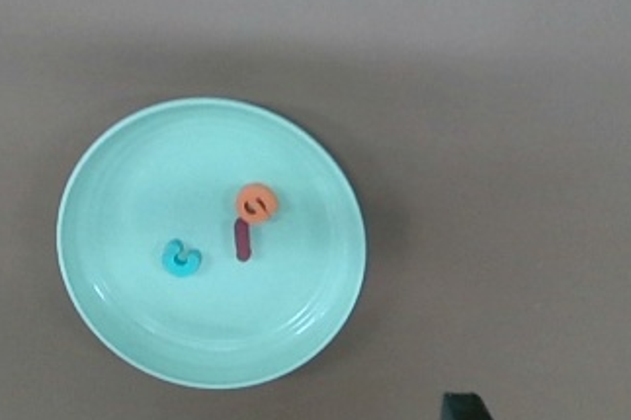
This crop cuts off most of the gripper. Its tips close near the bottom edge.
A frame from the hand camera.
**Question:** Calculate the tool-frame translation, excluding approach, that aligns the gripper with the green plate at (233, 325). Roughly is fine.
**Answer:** 1cm left and 10cm down

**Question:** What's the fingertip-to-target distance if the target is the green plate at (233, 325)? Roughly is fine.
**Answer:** 36cm

